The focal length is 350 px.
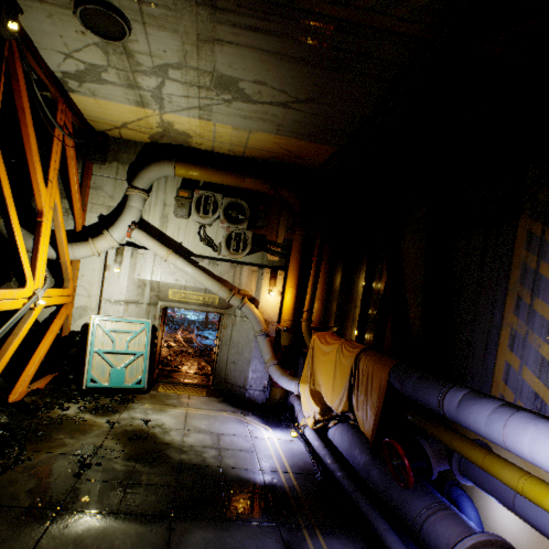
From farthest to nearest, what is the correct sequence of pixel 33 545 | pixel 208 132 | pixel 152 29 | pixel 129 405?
pixel 208 132
pixel 129 405
pixel 152 29
pixel 33 545

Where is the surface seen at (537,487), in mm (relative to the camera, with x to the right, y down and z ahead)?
(2527, 2077, 3482)

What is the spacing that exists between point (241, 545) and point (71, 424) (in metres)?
4.55

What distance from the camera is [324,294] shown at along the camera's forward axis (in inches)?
408

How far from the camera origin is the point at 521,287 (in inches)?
213

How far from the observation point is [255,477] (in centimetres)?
598

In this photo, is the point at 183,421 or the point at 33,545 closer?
the point at 33,545

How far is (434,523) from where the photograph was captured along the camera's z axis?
4445 millimetres

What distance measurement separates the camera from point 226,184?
10408mm

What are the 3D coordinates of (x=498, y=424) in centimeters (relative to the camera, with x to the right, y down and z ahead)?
(237, 162, 385)

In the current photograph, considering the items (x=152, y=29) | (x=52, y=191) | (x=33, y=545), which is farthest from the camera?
(x=52, y=191)

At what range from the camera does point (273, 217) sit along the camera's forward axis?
1112 centimetres

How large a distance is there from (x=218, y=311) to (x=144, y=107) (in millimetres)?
5808

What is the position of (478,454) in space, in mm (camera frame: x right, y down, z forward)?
(2371, 2121, 4179)

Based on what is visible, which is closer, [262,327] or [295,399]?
[295,399]

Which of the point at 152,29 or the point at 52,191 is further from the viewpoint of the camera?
the point at 52,191

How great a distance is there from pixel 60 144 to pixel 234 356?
7.12m

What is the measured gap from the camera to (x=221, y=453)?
667 centimetres

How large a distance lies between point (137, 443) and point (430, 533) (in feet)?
16.7

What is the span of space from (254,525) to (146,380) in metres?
5.83

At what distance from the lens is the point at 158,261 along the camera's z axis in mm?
10081

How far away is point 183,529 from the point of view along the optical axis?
14.2 ft

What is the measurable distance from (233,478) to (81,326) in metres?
6.72
